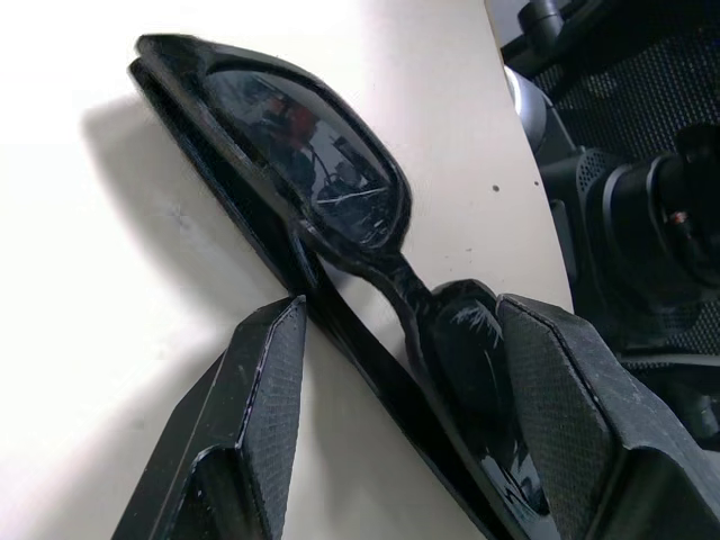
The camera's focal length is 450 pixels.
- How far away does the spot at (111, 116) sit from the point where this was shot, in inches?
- roughly 3.8 in
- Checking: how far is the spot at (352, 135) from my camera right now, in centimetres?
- roughly 11.4 cm
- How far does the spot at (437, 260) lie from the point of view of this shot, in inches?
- roughly 5.0 in
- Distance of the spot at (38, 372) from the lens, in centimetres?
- roughly 7.8 cm
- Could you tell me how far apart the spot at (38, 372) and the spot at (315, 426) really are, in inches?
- roughly 2.1 in
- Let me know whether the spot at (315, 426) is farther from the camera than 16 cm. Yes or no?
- no
